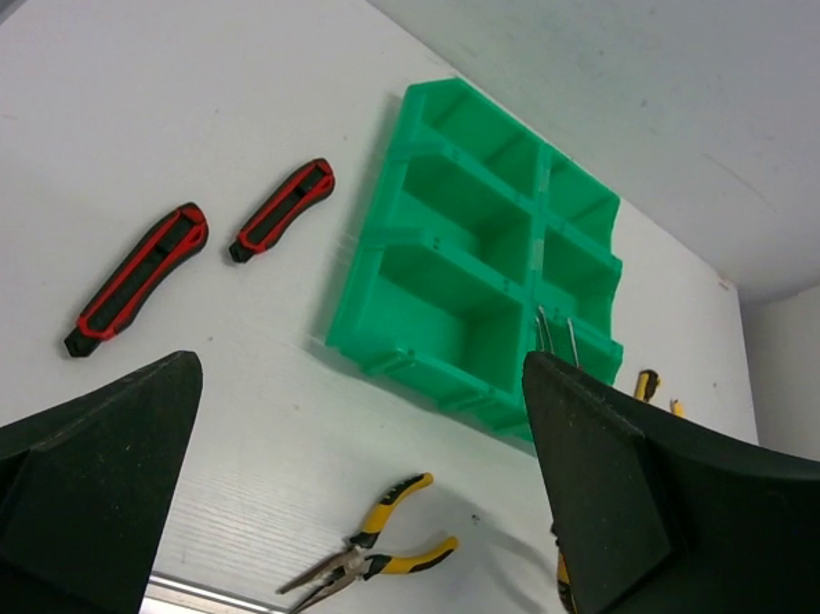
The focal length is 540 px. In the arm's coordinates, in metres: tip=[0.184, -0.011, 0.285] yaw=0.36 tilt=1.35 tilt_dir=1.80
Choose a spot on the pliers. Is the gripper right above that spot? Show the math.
Pliers: pixel (348, 566)
Spot straight below the gripper: (168, 479)
Offset right in the image ≈ 0.143 m
Offset up in the image ≈ -0.058 m
Image right, in the arm's axes = (cos(yaw), sin(yaw)) = (cos(0.36), sin(0.36)) = (0.936, 0.352)
Image up, in the arm's axes = (-sin(yaw), cos(yaw)) = (-0.352, 0.936)
Move = offset right × image right + offset up × image up = 0.143 × (0.936, 0.352) + (-0.058) × (-0.352, 0.936) = (0.154, -0.004) m
New position = tip + move = (0.184, -0.011) + (0.154, -0.004) = (0.338, -0.015) m
Length of the move = √(0.154² + (-0.004)²) = 0.154 m
Lined up (within 0.02 m)? 0.154 ≥ 0.02, so no
